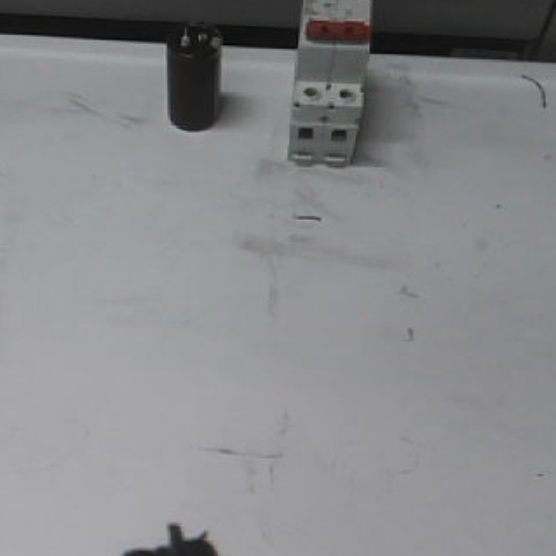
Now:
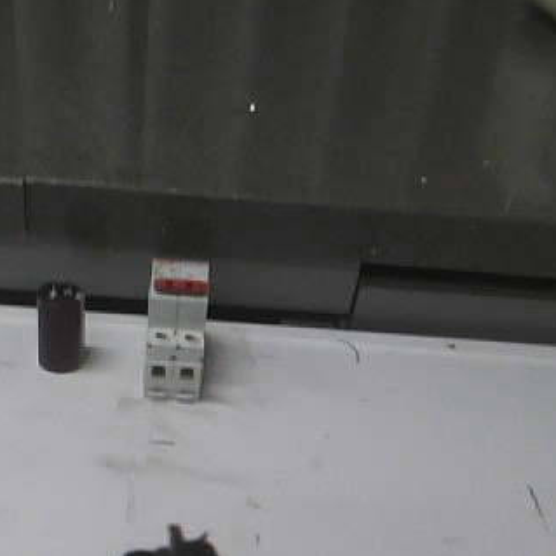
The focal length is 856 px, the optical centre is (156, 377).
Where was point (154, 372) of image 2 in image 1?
[301, 134]
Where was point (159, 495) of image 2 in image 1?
[303, 283]
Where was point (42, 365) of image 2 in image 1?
[173, 121]
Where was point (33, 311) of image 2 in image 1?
[162, 52]
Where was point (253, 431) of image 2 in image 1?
[411, 201]
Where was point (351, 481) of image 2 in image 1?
[520, 264]
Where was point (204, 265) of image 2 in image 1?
out of view
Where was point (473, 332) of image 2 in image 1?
out of view
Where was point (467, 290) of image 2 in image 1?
out of view
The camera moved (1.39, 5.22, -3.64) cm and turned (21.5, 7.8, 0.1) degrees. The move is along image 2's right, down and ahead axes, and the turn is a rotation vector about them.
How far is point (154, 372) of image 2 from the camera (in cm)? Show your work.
Same point in image 1: (301, 134)
Lens distortion: small
Corrected for the turn = (301, 134) rotated by (-21.5, -7.8, -0.1) degrees = (179, 463)
Shift in y = 463 − 372 = 91 px
Pixels from centre = 463 − 377 = 86 px
Depth = (focal length × move down − pixels from centre × move ahead) ÷ shift = (856 × 5.22 − 86 × (-3.64)) ÷ 91 = (4468.32 − (-313.04)) ÷ 91 = 4781.36 ÷ 91 = 52.5 cm
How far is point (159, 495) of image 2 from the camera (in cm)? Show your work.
Same point in image 1: (303, 283)
Lens distortion: small
Corrected for the turn = (303, 283) rotated by (-21.5, -7.8, -0.1) degrees = (186, 609)
Shift in y = 609 − 495 = 114 px
Pixels from centre = 609 − 377 = 232 px
Depth = (focal length × move down − pixels from centre × move ahead) ÷ shift = (856 × 5.22 − 232 × (-3.64)) ÷ 114 = (4468.32 − (-844.48)) ÷ 114 = 5312.8 ÷ 114 = 46.6 cm
